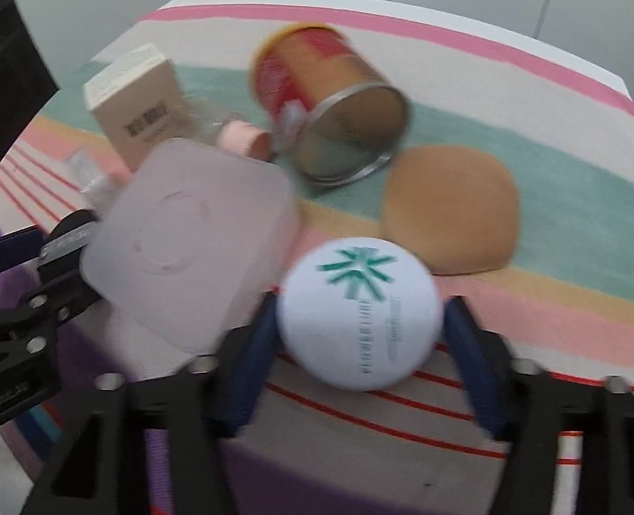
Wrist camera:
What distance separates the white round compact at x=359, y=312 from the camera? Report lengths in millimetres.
Around 111 mm

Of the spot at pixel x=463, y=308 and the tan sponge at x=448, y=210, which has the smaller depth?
The spot at pixel x=463, y=308

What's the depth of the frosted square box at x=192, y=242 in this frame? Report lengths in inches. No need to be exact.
Around 5 in

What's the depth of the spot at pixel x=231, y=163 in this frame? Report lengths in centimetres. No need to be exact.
Around 13 cm

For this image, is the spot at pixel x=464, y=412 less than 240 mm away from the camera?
Yes

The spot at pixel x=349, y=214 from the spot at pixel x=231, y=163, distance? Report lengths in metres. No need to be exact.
Around 0.06 m

